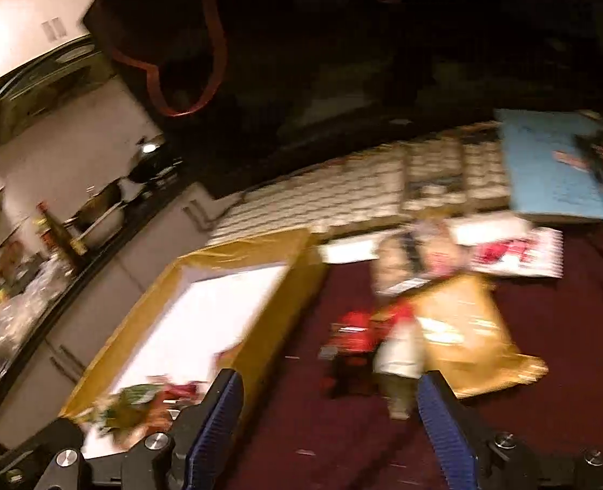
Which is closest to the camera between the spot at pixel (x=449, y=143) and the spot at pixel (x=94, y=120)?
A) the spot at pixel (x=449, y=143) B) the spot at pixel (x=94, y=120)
A
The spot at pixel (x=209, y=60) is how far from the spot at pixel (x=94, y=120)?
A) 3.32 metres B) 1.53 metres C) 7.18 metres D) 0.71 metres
B
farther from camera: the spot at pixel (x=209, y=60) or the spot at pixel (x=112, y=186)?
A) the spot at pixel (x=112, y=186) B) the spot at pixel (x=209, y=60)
A
